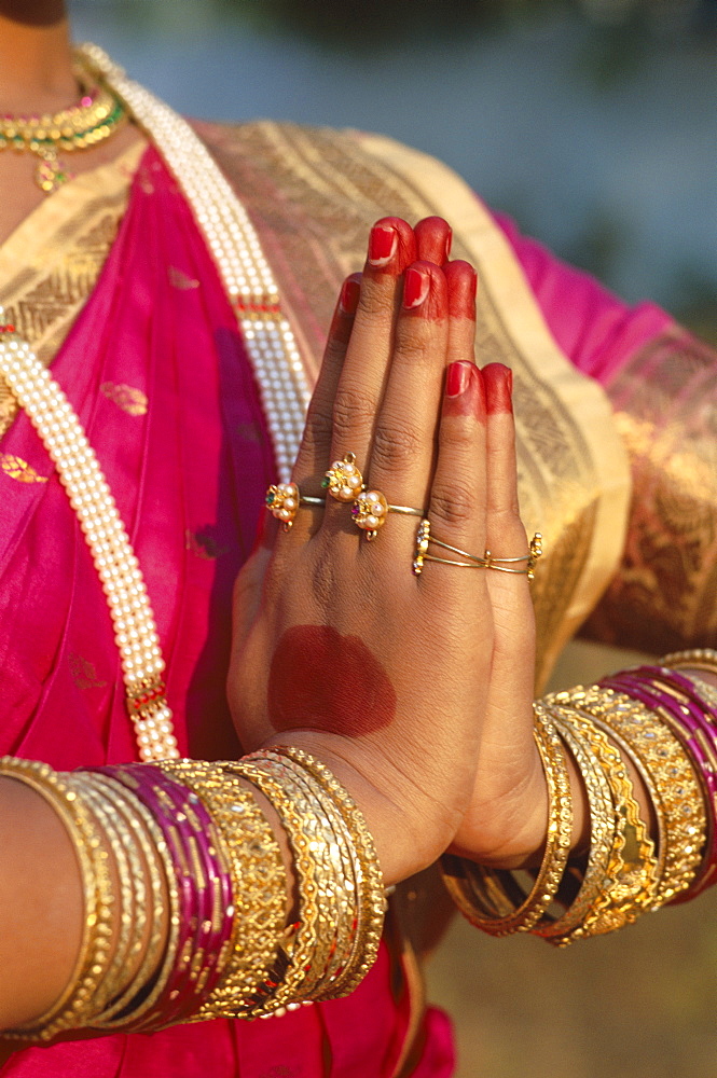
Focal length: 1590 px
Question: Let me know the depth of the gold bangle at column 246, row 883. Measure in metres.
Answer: 0.388 metres.

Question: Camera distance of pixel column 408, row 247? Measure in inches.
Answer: 16.7 inches.

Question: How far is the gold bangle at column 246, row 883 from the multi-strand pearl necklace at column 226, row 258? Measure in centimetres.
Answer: 23.9 centimetres.

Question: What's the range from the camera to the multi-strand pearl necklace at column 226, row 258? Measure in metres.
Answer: 0.544 metres.

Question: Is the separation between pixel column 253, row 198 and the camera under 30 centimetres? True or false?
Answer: False.

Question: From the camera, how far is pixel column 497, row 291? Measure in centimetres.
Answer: 57.9 centimetres.

